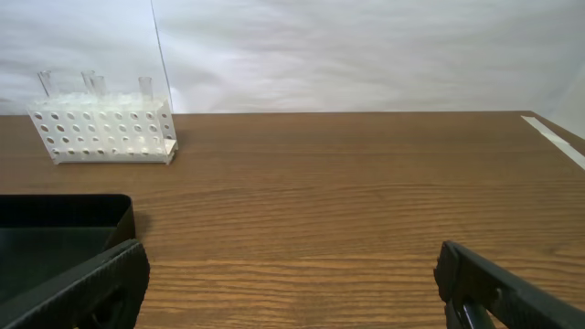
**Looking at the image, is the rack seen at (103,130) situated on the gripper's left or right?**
left

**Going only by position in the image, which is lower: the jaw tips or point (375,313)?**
point (375,313)

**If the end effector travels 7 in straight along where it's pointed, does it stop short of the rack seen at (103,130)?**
yes

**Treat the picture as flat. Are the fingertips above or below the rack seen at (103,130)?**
below

